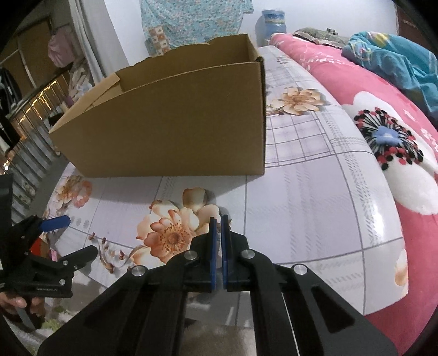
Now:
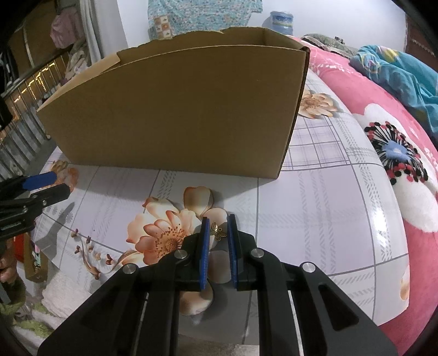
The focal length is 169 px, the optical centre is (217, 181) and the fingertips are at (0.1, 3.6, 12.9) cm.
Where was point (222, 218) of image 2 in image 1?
[215, 212]
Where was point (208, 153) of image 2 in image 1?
[198, 158]
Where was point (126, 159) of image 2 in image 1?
[133, 169]
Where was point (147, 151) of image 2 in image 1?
[149, 161]
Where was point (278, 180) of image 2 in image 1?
[265, 175]
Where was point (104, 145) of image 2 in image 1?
[112, 158]
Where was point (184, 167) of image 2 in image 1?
[182, 172]
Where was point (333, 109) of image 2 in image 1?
[319, 103]
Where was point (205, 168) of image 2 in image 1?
[199, 171]
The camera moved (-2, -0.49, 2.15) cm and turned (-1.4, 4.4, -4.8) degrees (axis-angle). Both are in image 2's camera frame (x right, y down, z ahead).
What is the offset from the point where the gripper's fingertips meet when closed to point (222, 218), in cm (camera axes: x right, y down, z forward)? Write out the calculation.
Same point in image 1: (215, 212)
Lens distortion: small
Without the rotation = (215, 212) rotated by (1.4, -4.4, 4.8) degrees = (200, 207)
Disparity in x = 200 − 222 = -22 px
Pixels from centre = 200 − 217 = -17 px
Depth = (focal length × move right − pixels from centre × move ahead) ÷ disparity = (169 × (-2) − (-17) × 2.15) ÷ (-22) = (-338 − (-36.55)) ÷ (-22) = -301.45 ÷ (-22) = 13.7 cm
Right of the camera = (x − centre x) × depth ÷ focal length = (222 − 217) × 13.7 ÷ 169 = 0.4 cm
Down from the camera = (y − centre y) × depth ÷ focal length = (218 − 181) × 13.7 ÷ 169 = 3.0 cm
From the fingertips = (right, down, depth) − fingertips = (0.4, 3.0, 13.7) − (0.1, 3.6, 12.9) = (0.3, -0.6, 0.8) cm
Would closing now pinch that exact spot? maybe
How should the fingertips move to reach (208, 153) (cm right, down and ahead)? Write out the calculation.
Same point in image 1: (198, 158)
Lens distortion: small
Without the rotation = (198, 158) rotated by (1.4, -4.4, 4.8) degrees = (187, 151)
Disparity in x = 187 − 208 = -21 px
Pixels from centre = 187 − 217 = -30 px
Depth = (focal length × move right − pixels from centre × move ahead) ÷ disparity = (169 × (-2) − (-30) × 2.15) ÷ (-21) = (-338 − (-64.5)) ÷ (-21) = -273.5 ÷ (-21) = 13.0 cm
Right of the camera = (x − centre x) × depth ÷ focal length = (208 − 217) × 13.0 ÷ 169 = -0.7 cm
Down from the camera = (y − centre y) × depth ÷ focal length = (153 − 181) × 13.0 ÷ 169 = -2.2 cm
From the fingertips = (right, down, depth) − fingertips = (-0.7, -2.2, 13.0) − (0.1, 3.6, 12.9) = (-0.8, -5.8, 0.1) cm
Would closing now pinch that exact spot? no
